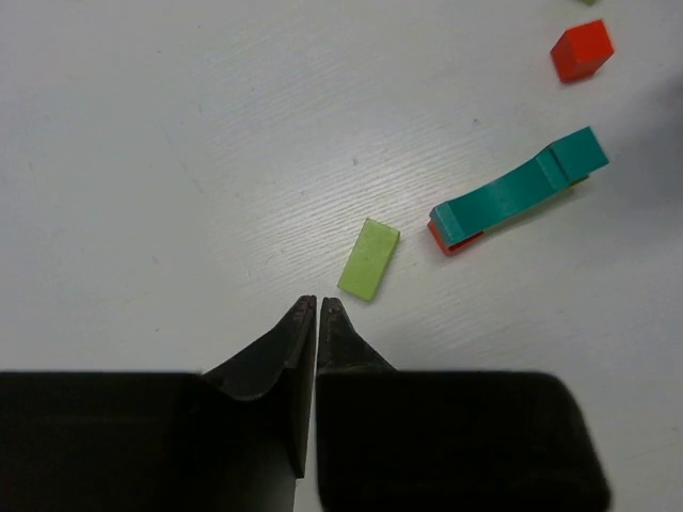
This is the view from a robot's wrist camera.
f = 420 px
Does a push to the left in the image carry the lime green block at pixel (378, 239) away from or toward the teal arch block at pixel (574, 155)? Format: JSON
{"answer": "away from"}
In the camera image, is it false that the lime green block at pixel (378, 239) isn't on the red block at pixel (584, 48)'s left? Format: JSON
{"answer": "yes"}
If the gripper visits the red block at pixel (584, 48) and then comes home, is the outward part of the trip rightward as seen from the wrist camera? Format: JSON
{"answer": "yes"}
